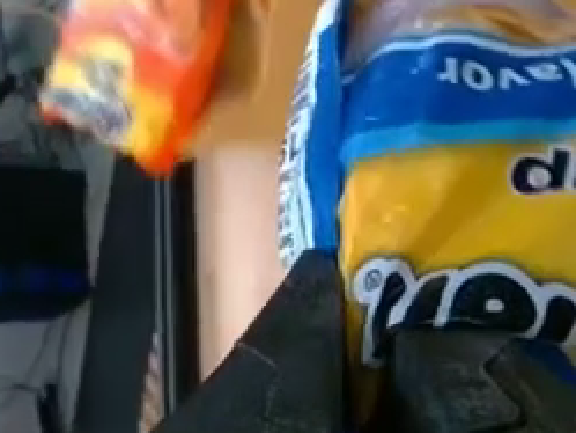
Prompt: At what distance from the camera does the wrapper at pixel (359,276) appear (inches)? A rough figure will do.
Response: The depth is 4 in.

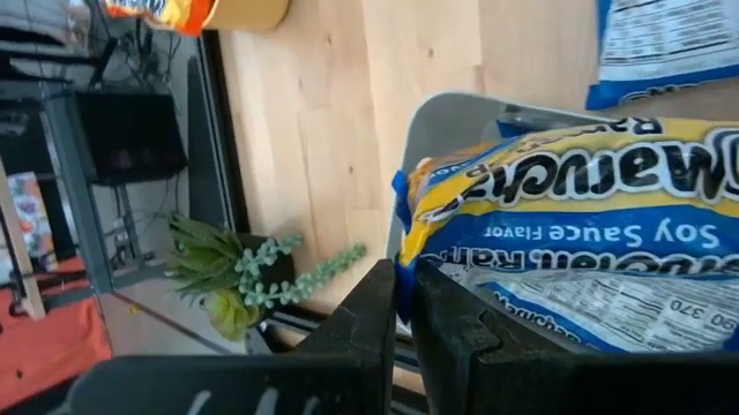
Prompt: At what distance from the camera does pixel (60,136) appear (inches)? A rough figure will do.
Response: The depth is 81 in.

